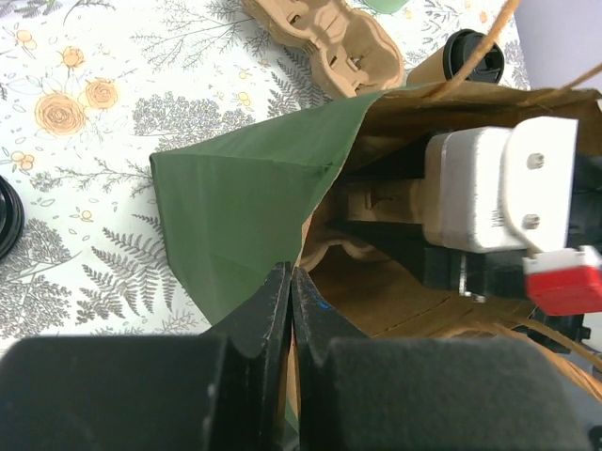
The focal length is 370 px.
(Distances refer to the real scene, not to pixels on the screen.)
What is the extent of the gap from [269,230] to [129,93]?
0.277 m

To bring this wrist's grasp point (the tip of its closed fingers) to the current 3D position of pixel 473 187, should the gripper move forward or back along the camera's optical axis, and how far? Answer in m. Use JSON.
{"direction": "back", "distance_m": 0.024}

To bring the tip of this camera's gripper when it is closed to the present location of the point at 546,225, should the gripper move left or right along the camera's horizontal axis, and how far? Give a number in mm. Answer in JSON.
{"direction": "right", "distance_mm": 91}

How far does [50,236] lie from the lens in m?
0.323

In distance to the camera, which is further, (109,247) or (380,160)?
(109,247)

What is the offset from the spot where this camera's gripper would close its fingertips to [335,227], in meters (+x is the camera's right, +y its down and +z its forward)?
(0.033, -0.019, 0.128)

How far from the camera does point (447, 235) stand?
0.142m

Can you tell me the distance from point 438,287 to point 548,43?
0.696 m

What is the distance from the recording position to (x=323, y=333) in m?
0.080

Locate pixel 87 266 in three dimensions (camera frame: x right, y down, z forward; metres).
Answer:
(-0.188, 0.034, 0.334)

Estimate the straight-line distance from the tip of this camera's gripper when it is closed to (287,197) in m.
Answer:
0.031

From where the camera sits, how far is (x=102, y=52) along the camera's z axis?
34.7cm

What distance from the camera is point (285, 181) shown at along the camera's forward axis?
0.491 ft

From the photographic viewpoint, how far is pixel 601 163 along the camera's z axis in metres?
0.181

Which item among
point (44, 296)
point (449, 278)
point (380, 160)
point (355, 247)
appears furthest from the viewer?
point (44, 296)

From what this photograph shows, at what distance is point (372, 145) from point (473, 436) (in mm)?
249

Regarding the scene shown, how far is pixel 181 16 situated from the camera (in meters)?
0.381

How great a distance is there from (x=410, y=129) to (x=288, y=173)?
0.428ft

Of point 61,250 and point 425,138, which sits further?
point 61,250

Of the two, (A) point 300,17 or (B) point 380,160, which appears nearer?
(B) point 380,160

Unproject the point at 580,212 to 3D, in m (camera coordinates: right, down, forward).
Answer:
(0.142, -0.008, 0.181)

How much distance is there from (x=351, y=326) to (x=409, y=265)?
0.424ft

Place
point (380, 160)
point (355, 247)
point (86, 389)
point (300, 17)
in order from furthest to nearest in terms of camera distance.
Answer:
point (300, 17) > point (355, 247) > point (380, 160) > point (86, 389)

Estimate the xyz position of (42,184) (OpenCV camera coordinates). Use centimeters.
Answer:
(-22.1, -3.9, 32.2)

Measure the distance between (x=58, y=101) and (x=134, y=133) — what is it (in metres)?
0.067

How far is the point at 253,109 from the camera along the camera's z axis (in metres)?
0.413

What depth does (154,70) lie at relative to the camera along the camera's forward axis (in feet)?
1.206
